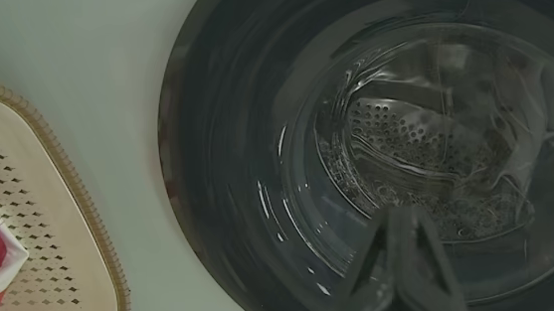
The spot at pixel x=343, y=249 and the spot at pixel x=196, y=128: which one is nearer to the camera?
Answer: The spot at pixel x=196, y=128 is in front.
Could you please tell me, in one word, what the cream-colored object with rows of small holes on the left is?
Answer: Basket
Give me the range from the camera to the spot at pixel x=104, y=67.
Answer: About 468mm from the camera.
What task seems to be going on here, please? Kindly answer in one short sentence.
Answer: The gripper seems to be doing laundry at a washing machine.
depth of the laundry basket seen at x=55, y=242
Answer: 512mm or so.
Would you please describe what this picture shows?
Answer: A gripper is in front of a large dark round opening with a glassy, see-through center and a perforated metal surface behind it, beside a cream-colored item with small holes on the left.
